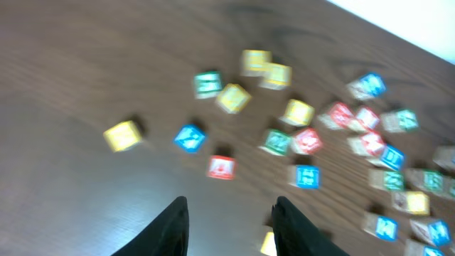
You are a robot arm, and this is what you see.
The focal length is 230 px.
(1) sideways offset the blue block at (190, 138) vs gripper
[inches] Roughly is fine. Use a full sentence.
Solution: The lateral move that lines the hand up with the blue block at (190, 138) is 2 inches left.
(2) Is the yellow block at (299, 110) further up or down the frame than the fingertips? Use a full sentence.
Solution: In the frame, the yellow block at (299, 110) appears further up.
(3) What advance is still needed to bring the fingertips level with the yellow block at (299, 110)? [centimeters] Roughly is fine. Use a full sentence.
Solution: The approach depth from the fingertips to the yellow block at (299, 110) is about 25 centimeters.
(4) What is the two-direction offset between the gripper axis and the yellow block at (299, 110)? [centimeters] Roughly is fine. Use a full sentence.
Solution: The alignment correction needed for the yellow block at (299, 110) in the gripper's own frame is 10 centimeters right and 5 centimeters down.
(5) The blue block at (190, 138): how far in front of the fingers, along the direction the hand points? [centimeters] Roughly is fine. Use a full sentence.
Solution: Along where the gripper points, the separation between its tips and the blue block at (190, 138) is 21 centimeters.
